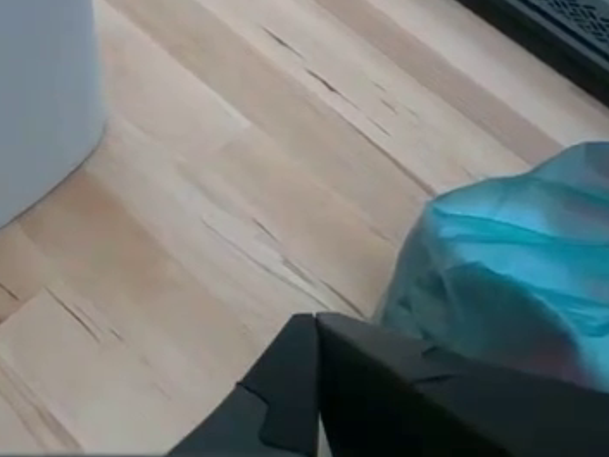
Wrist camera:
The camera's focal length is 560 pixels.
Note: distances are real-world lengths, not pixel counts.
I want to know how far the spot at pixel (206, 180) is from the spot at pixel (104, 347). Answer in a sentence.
The spot at pixel (206, 180) and the spot at pixel (104, 347) are 102 mm apart.
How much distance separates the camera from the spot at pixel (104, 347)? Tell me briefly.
The spot at pixel (104, 347) sits 247 mm from the camera.
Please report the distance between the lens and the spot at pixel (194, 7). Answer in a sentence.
Along the camera's viewing axis, the spot at pixel (194, 7) is 352 mm out.
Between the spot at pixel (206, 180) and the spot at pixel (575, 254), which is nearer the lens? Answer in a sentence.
Between the spot at pixel (575, 254) and the spot at pixel (206, 180), the one closer to the camera is the spot at pixel (575, 254).
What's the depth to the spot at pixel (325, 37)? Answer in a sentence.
The camera sees the spot at pixel (325, 37) at a depth of 361 mm.
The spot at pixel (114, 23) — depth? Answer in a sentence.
From the viewpoint of this photo, the spot at pixel (114, 23) is 335 mm away.
